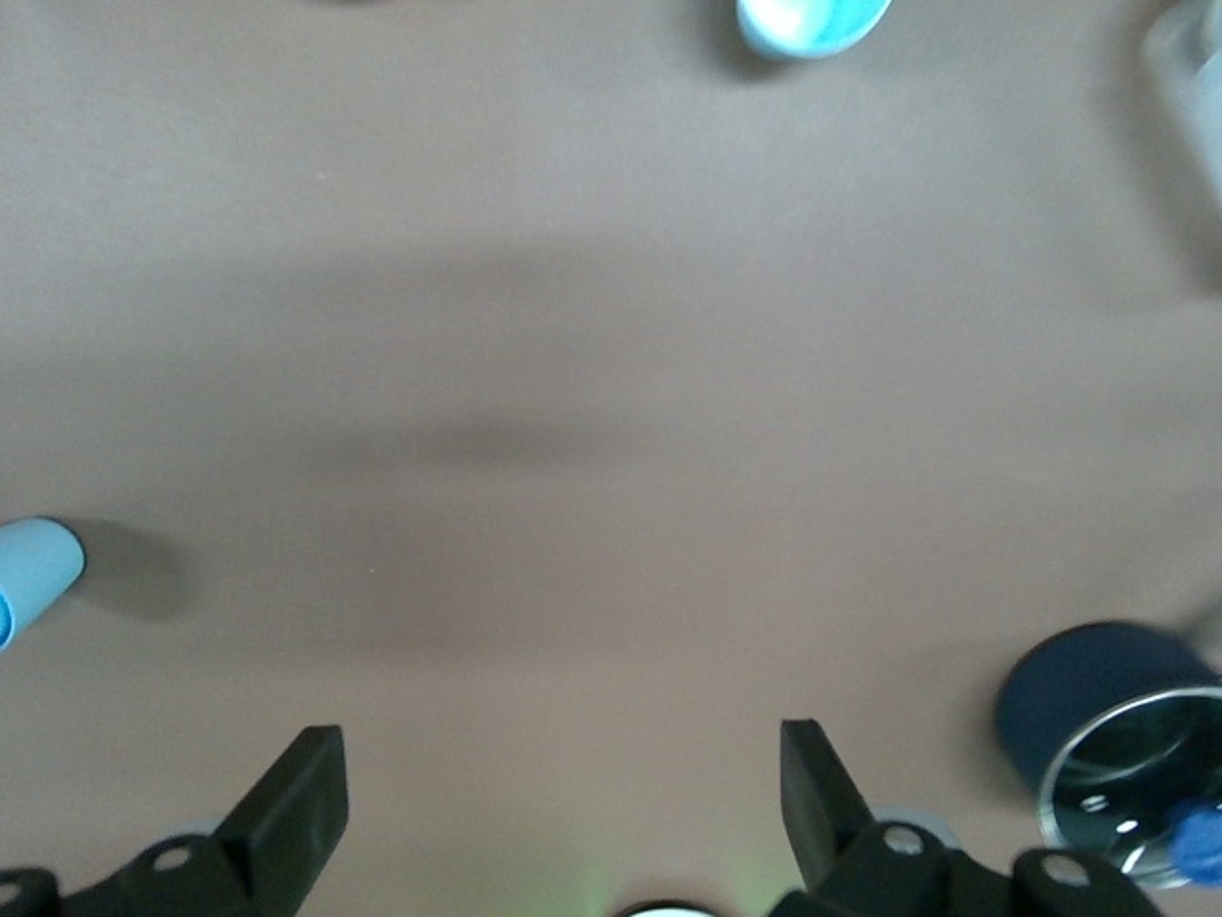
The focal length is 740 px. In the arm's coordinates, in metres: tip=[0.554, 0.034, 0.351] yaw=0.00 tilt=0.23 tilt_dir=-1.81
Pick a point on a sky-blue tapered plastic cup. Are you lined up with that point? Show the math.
Sky-blue tapered plastic cup: at (783, 29)
Spot straight below the gripper: (624, 372)
Gap right in the picture ≈ 0.091 m
Gap up in the picture ≈ 0.202 m
Picture right, in the arm's axes = (cos(yaw), sin(yaw)) = (cos(0.00), sin(0.00)) = (1.000, 0.000)
Picture up, in the arm's axes = (-sin(yaw), cos(yaw)) = (0.000, 1.000)
Move = gap right * picture right + gap up * picture up = 0.091 * (1.000, 0.000) + 0.202 * (0.000, 1.000) = (0.091, 0.202) m
Target = tip + move = (0.554, 0.034) + (0.091, 0.202) = (0.645, 0.236) m
Distance to move = sqrt(0.091^2 + 0.202^2) = 0.222 m
Lined up (within 0.02 m)? 0.222 >= 0.02, so no
